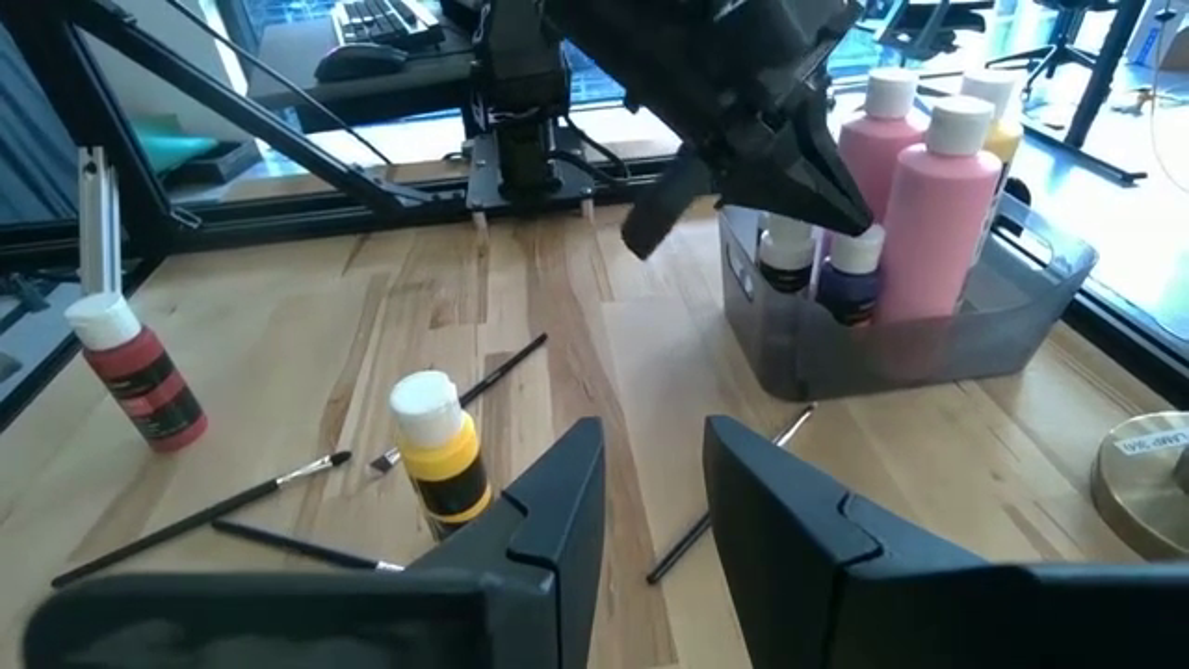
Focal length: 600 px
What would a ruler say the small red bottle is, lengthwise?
Around 100 millimetres long.
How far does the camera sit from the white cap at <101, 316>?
That's 316 millimetres.
